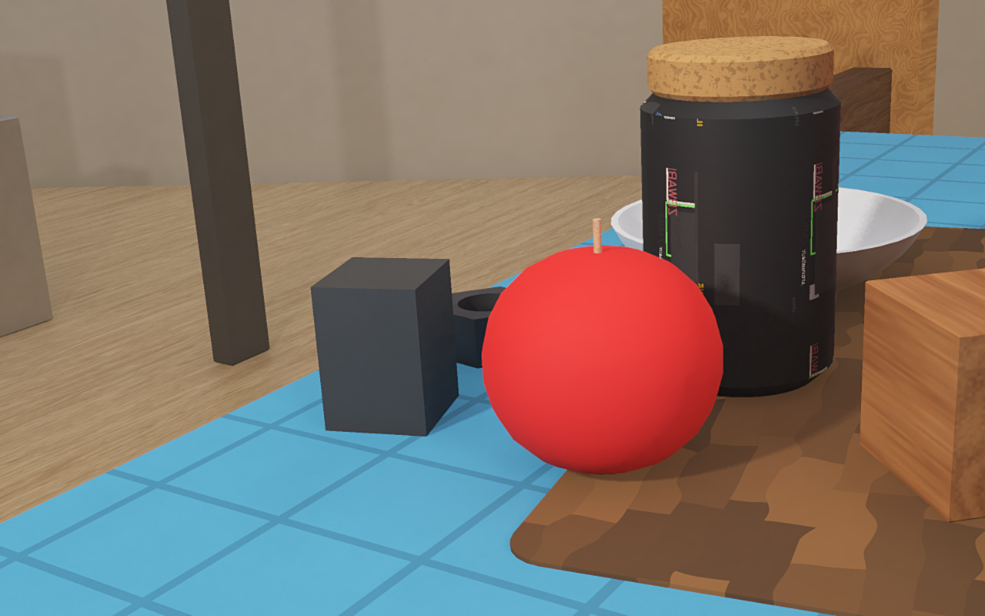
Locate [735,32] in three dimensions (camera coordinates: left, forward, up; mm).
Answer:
(-483, 2458, 547)

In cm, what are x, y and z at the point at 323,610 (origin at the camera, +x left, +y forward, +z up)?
(4.4, 31.9, -7.8)

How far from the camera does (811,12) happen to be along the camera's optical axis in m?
2.364

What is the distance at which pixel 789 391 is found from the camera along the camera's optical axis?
0.440 m

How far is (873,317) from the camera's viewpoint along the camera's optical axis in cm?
37.4

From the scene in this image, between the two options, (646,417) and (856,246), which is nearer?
(646,417)

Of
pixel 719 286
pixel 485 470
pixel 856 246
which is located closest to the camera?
pixel 485 470

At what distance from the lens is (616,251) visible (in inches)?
14.70

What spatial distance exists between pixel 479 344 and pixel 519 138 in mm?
3579

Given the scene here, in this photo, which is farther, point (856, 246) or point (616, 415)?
point (856, 246)

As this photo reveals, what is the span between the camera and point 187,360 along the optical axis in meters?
2.491

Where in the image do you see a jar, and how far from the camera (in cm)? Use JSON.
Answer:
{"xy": [749, 197], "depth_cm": 40.9}

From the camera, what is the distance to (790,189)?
41.0cm

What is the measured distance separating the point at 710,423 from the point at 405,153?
3.739 meters

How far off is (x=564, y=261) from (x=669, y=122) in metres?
0.076

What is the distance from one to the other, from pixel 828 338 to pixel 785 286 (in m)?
0.033

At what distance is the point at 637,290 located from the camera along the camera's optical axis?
13.97 inches

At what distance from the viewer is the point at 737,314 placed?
422 millimetres
